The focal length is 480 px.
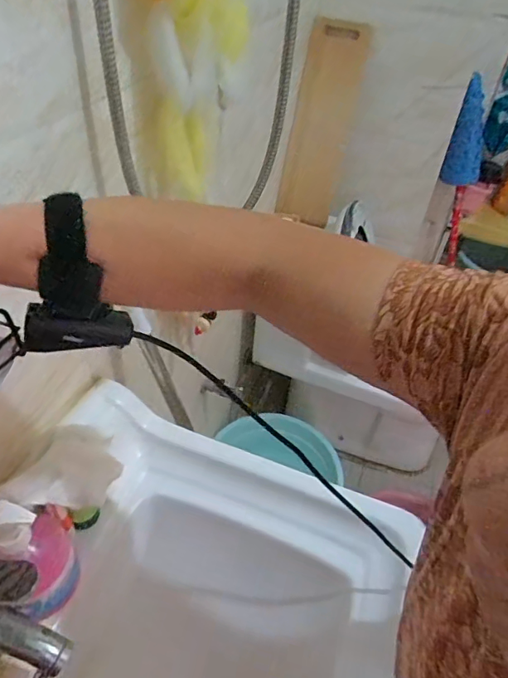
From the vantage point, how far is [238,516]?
0.621 m

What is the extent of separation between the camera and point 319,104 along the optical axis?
46.46 inches

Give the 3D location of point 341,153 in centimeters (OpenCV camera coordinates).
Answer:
(25.0, -52.8, 132.6)

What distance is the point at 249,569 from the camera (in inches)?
24.26

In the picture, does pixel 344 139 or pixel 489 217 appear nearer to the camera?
pixel 344 139

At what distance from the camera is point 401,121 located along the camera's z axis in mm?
1271

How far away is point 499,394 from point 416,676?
0.194m

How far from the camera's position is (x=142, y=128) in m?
0.579

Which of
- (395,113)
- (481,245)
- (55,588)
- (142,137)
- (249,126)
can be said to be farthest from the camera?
(481,245)

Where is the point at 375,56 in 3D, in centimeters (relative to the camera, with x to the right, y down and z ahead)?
(30.1, -69.6, 113.9)

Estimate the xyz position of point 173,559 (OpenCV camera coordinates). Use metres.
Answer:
(-0.102, 0.280, 0.625)

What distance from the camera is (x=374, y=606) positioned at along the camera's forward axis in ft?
1.783

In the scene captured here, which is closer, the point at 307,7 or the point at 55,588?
the point at 55,588

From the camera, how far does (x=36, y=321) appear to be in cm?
31.2

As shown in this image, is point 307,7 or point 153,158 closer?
point 153,158

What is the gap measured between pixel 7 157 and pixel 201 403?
82.0cm

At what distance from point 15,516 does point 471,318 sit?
1.356 feet

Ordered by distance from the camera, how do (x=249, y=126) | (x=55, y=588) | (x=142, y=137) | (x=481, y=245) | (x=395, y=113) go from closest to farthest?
1. (x=55, y=588)
2. (x=142, y=137)
3. (x=249, y=126)
4. (x=395, y=113)
5. (x=481, y=245)

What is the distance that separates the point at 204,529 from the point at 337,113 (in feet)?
3.506

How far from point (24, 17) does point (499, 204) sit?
1.476 m

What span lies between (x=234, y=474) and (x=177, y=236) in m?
0.430

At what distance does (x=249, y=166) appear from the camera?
1.179 metres

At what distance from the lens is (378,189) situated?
144.6 cm
